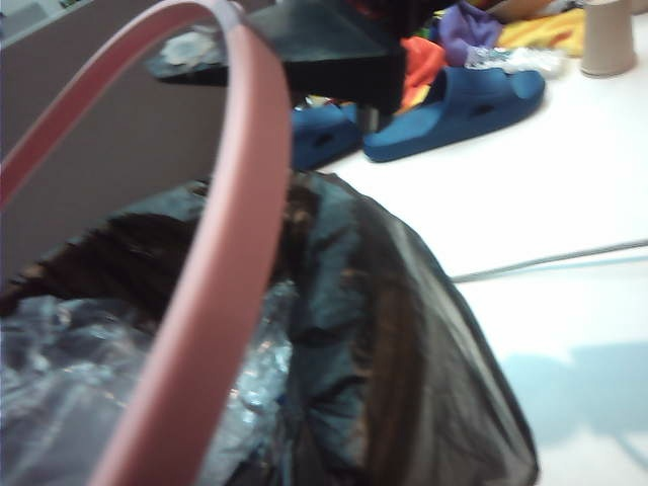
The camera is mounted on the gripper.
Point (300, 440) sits 3.4in from the camera.
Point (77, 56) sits 24.4in from the camera.
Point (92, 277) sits 11.0in from the camera.
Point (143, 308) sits 11.4in from the camera.
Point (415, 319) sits 4.8in from the camera.
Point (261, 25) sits 6.0in from the camera.
